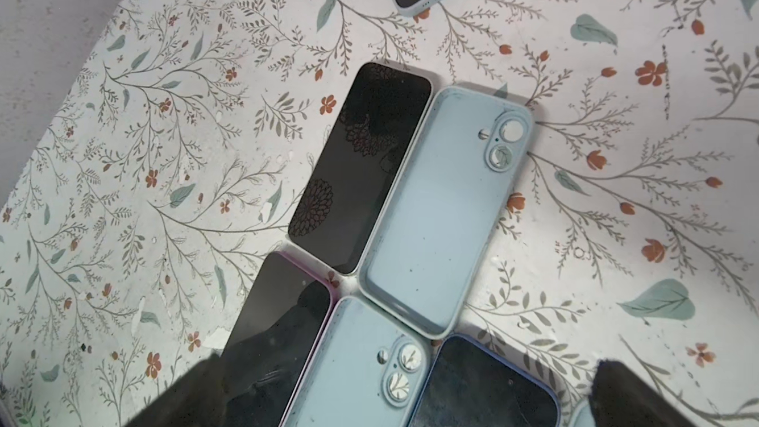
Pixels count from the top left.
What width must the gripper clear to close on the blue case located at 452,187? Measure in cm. 7.6 cm
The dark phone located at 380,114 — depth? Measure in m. 0.293 m
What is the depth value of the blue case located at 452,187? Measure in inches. 10.4 in
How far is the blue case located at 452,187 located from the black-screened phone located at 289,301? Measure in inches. 5.5 in
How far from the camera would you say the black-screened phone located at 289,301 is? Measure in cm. 27.6 cm
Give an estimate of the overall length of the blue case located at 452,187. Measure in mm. 155 mm
